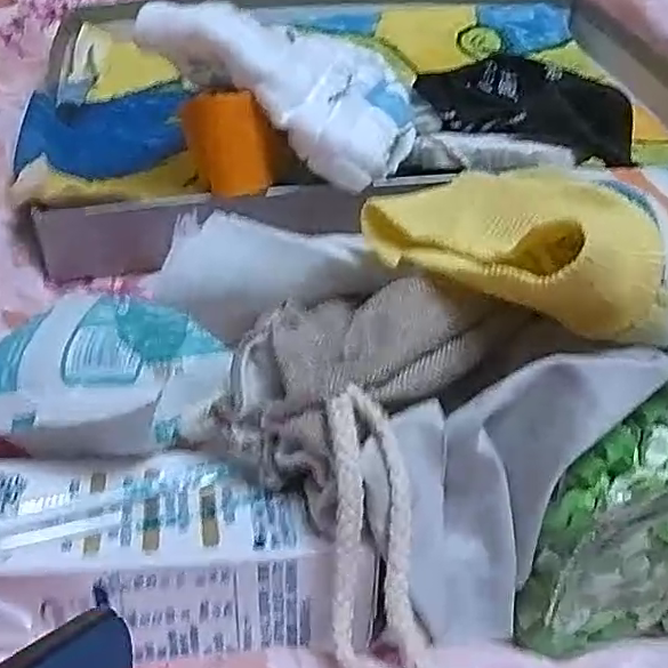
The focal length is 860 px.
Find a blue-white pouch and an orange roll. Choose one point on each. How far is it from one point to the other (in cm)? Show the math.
Blue-white pouch: at (87, 368), depth ≈ 21.2 cm
Orange roll: at (232, 138), depth ≈ 30.4 cm
Offset across the image ≈ 9.2 cm
Depth offset = 30.4 − 21.2 = 9.2 cm
Distance = √(offset across the image² + depth offset²) = √(9.2² + 9.2²) = 13.0 cm
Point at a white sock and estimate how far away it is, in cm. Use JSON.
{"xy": [281, 77], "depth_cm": 29.6}
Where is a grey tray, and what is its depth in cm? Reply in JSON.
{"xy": [105, 238], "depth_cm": 31.8}
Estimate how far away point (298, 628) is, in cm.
21.5
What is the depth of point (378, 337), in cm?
21.4
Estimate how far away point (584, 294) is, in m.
0.202
